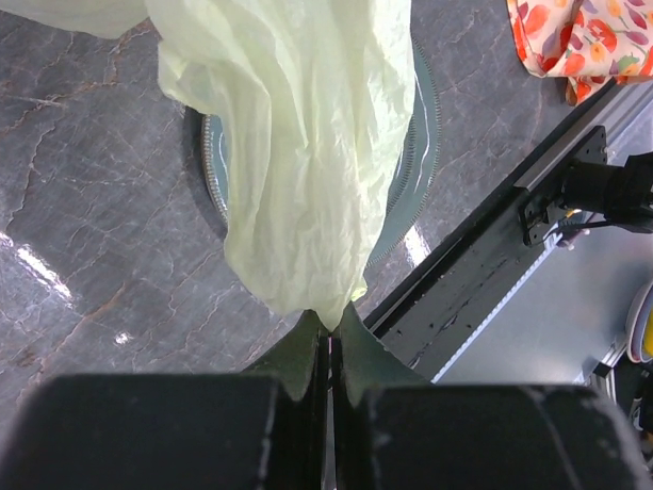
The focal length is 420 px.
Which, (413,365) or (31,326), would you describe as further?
(413,365)

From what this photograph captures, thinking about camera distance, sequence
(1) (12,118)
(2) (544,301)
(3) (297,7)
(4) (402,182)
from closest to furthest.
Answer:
(3) (297,7)
(1) (12,118)
(4) (402,182)
(2) (544,301)

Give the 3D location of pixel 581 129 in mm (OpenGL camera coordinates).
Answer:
(344, 156, -553)

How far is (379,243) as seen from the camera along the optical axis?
38.1 centimetres

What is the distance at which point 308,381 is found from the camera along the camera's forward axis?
0.241 ft

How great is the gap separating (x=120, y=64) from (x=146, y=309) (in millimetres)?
160

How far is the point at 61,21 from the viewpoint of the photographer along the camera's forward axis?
22.8cm

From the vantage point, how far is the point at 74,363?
27.8 cm

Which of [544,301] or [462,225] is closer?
[462,225]

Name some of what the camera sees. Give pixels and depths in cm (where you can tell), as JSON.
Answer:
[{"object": "bag", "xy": [297, 150], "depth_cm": 12.6}, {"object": "film", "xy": [423, 117]}]

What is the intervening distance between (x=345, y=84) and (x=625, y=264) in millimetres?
849

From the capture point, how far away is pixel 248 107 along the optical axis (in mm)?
126

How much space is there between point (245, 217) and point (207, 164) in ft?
0.50

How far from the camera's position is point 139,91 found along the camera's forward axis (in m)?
0.26

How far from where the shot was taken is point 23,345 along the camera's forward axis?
0.26 meters

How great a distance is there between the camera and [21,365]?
0.858 ft

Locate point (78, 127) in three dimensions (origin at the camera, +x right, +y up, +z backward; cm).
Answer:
(-14.5, 6.9, -24.5)

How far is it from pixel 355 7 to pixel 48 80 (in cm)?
19.7
